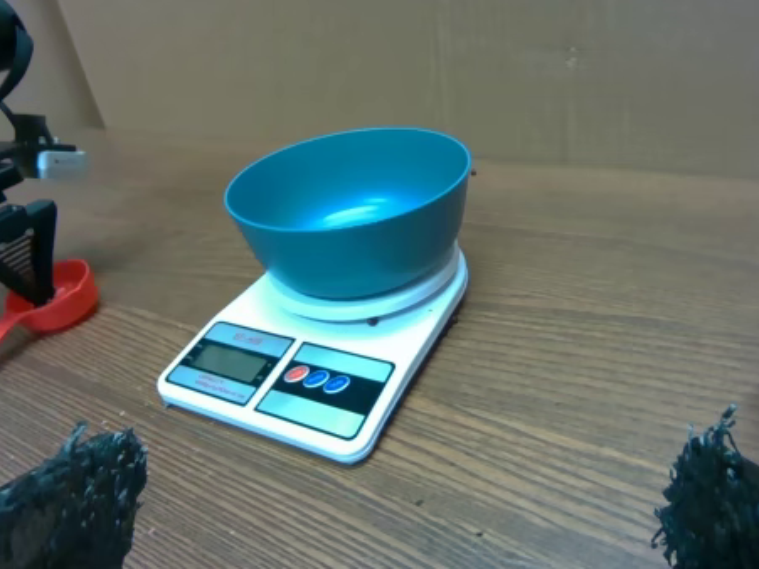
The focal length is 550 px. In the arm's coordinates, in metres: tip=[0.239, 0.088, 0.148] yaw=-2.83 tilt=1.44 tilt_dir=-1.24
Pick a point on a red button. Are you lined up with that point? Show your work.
Red button: pixel (300, 372)
Going straight down, the gripper lands: below the image
Error right in the image ≈ -0.084 m
Error up in the image ≈ 0.184 m
Image right, in the arm's axes = (cos(yaw), sin(yaw)) = (cos(-2.83), sin(-2.83)) = (-0.952, -0.307)
Image up, in the arm's axes = (-sin(yaw), cos(yaw)) = (0.307, -0.952)
Move = error right × image right + error up × image up = -0.084 × (-0.952, -0.307) + 0.184 × (0.307, -0.952) = (0.136, -0.149) m
Target = tip + move = (0.239, 0.088) + (0.136, -0.149) = (0.375, -0.061) m
Length of the move = √(0.136² + (-0.149)²) = 0.202 m
Lined up (within 0.02 m)? 0.202 ≥ 0.02, so no
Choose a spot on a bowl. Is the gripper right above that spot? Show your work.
Bowl: pixel (344, 206)
Going straight down, the gripper lands: below the image
Error right in the image ≈ -0.071 m
Error up in the image ≈ 0.347 m
Image right, in the arm's axes = (cos(yaw), sin(yaw)) = (cos(-2.83), sin(-2.83)) = (-0.952, -0.307)
Image up, in the arm's axes = (-sin(yaw), cos(yaw)) = (0.307, -0.952)
Move = error right × image right + error up × image up = -0.071 × (-0.952, -0.307) + 0.347 × (0.307, -0.952) = (0.174, -0.309) m
Target = tip + move = (0.239, 0.088) + (0.174, -0.309) = (0.413, -0.221) m
Length of the move = √(0.174² + (-0.309)²) = 0.355 m
Lined up (within 0.02 m)? 0.355 ≥ 0.02, so no
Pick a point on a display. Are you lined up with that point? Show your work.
Display: pixel (233, 364)
Going straight down, the gripper lands: below the image
Error right in the image ≈ -0.131 m
Error up in the image ≈ 0.198 m
Image right, in the arm's axes = (cos(yaw), sin(yaw)) = (cos(-2.83), sin(-2.83)) = (-0.952, -0.307)
Image up, in the arm's axes = (-sin(yaw), cos(yaw)) = (0.307, -0.952)
Move = error right × image right + error up × image up = -0.131 × (-0.952, -0.307) + 0.198 × (0.307, -0.952) = (0.185, -0.148) m
Target = tip + move = (0.239, 0.088) + (0.185, -0.148) = (0.424, -0.060) m
Length of the move = √(0.185² + (-0.148)²) = 0.237 m
Lined up (within 0.02 m)? 0.237 ≥ 0.02, so no
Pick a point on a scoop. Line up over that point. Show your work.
Scoop: pixel (74, 300)
Going straight down, the gripper lands: below the image
Error right in the image ≈ -0.287 m
Error up in the image ≈ 0.285 m
Image right, in the arm's axes = (cos(yaw), sin(yaw)) = (cos(-2.83), sin(-2.83)) = (-0.952, -0.307)
Image up, in the arm's axes = (-sin(yaw), cos(yaw)) = (0.307, -0.952)
Move = error right × image right + error up × image up = -0.287 × (-0.952, -0.307) + 0.285 × (0.307, -0.952) = (0.361, -0.183) m
Target = tip + move = (0.239, 0.088) + (0.361, -0.183) = (0.600, -0.095) m
Length of the move = √(0.361² + (-0.183)²) = 0.405 m
Already lined up (within 0.02 m)? 0.405 ≥ 0.02, so no
